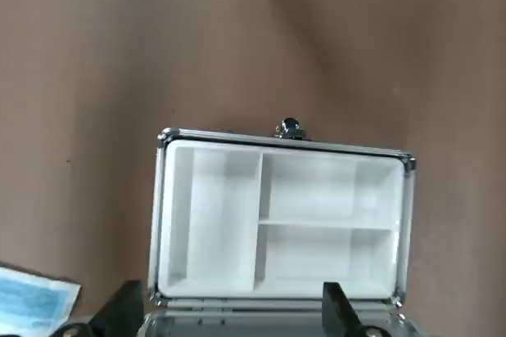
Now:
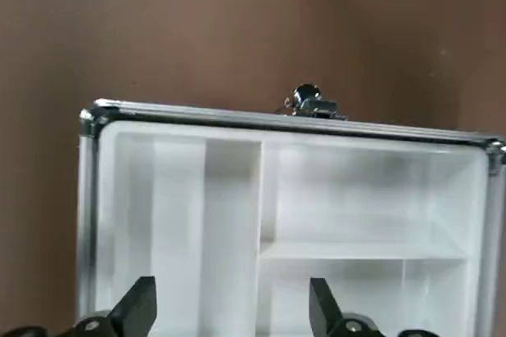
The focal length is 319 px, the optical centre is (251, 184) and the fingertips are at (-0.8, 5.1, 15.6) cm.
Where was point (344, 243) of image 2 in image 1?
[312, 220]
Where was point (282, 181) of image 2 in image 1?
[273, 178]
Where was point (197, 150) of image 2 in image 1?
[220, 158]
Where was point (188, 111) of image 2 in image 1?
[218, 135]
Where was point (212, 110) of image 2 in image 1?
[231, 134]
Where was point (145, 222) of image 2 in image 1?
[188, 205]
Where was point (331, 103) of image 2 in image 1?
[304, 131]
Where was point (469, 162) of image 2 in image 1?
[392, 168]
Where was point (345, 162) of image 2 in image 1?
[312, 166]
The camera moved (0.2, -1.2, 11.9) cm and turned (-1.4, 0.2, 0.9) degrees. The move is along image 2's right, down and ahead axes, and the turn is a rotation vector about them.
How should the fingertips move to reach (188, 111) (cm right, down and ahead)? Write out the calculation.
Same point in image 1: (218, 135)
Lens distortion: small
Without the rotation = (218, 135) rotated by (1.4, -0.2, -0.9) degrees = (216, 128)
Shift in x = 216 - 188 = 28 px
Pixels from centre = 216 - 251 = -35 px
Depth = (focal length * move right - pixels from centre * move ahead) / shift = (319 * 0.2 - (-35) * 11.9) / 28 = (63.8 - (-416.5)) / 28 = 480.3 / 28 = 17.2 cm
Right of the camera = (x - centre x) * depth / focal length = (188 - 251) * 17.2 / 319 = -3.4 cm
Down from the camera = (y - centre y) * depth / focal length = (111 - 184) * 17.2 / 319 = -3.9 cm
From the fingertips = (right, down, depth) - fingertips = (-3.4, -3.9, 17.2) - (-0.8, 5.1, 15.6) = (-2.6, -9.0, 1.6) cm
Is that point where the fingertips would close? no
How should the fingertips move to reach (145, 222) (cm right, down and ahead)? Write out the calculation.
Same point in image 1: (188, 205)
Lens distortion: small
Without the rotation = (188, 205) rotated by (1.4, -0.2, -0.9) degrees = (187, 198)
Shift in x = 187 - 145 = 42 px
Pixels from centre = 187 - 251 = -64 px
Depth = (focal length * move right - pixels from centre * move ahead) / shift = (319 * 0.2 - (-64) * 11.9) / 42 = (63.8 - (-761.6)) / 42 = 825.4 / 42 = 19.7 cm
Right of the camera = (x - centre x) * depth / focal length = (145 - 251) * 19.7 / 319 = -6.5 cm
Down from the camera = (y - centre y) * depth / focal length = (222 - 184) * 19.7 / 319 = 2.3 cm
From the fingertips = (right, down, depth) - fingertips = (-6.5, 2.3, 19.7) - (-0.8, 5.1, 15.6) = (-5.7, -2.8, 4.1) cm
Is that point where the fingertips would close? no
